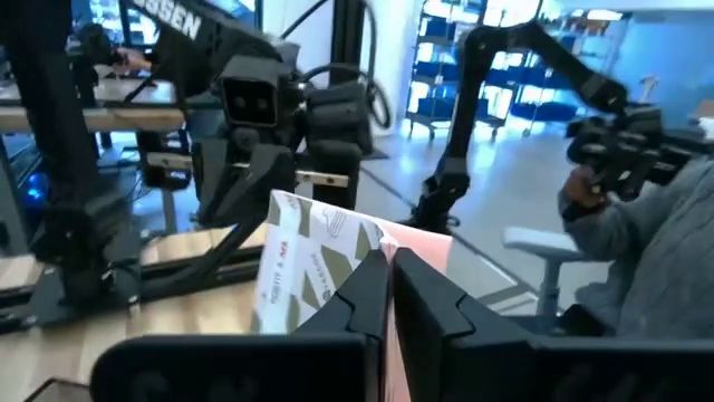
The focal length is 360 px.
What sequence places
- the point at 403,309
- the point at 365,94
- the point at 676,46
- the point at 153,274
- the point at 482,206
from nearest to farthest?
the point at 403,309 → the point at 365,94 → the point at 153,274 → the point at 482,206 → the point at 676,46

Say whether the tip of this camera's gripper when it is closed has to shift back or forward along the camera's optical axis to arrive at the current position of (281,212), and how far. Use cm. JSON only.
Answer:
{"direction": "forward", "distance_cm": 4.1}

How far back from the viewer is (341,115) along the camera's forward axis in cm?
35.4

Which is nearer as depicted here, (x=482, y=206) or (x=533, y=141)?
(x=482, y=206)

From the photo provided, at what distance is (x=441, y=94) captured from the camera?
464.3 centimetres

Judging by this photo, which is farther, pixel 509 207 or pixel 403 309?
pixel 509 207

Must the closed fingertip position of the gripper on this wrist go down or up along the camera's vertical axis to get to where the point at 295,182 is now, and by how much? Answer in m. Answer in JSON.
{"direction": "up", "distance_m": 0.037}

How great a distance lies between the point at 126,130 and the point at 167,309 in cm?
126.8

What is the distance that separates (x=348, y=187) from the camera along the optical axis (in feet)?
1.024

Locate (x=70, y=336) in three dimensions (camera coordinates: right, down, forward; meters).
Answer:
(-0.360, 0.165, 0.446)

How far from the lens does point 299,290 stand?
13.8 cm

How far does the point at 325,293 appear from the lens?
0.422 ft

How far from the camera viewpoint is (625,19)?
405.6 centimetres

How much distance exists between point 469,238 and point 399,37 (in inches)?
111.57

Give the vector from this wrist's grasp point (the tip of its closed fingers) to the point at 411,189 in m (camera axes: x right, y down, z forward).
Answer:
(0.465, -0.158, 3.223)

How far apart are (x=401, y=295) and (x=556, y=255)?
0.962 metres

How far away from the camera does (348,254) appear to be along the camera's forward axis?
0.123 m

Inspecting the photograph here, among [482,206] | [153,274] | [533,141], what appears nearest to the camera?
[153,274]

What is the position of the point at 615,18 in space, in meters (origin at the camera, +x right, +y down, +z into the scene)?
(2.944, -2.139, 4.112)

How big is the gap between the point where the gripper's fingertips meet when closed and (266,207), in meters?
0.193

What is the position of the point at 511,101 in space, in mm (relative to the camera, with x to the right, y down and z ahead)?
(2146, -1458, 5077)

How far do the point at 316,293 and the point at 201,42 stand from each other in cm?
31.1

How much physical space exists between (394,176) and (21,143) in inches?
107.36

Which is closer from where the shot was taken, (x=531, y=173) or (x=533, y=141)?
(x=531, y=173)

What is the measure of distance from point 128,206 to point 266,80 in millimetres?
333

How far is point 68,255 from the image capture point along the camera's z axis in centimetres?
43.5

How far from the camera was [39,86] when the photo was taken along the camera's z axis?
0.365 metres
